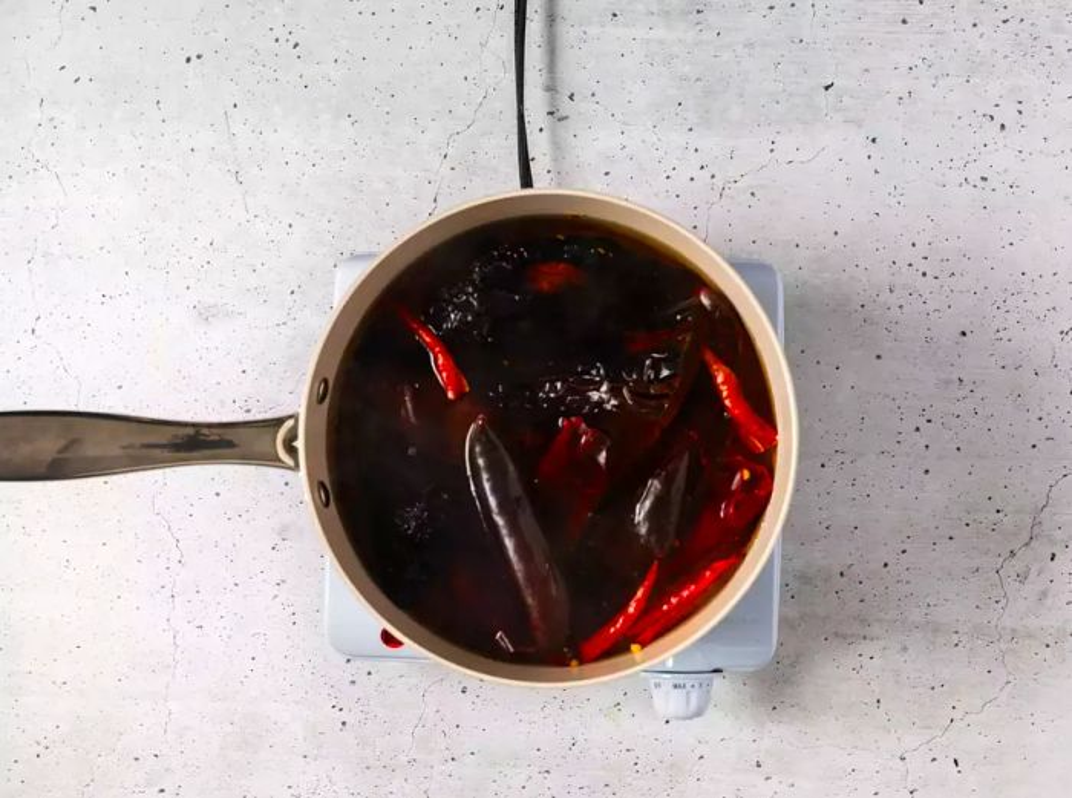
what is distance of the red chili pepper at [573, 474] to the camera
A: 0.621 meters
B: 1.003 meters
A

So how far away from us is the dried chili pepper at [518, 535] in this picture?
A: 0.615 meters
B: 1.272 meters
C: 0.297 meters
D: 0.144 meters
A

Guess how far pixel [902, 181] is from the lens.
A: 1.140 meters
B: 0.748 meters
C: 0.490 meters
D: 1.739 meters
B

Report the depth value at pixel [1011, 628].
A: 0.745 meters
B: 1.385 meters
A

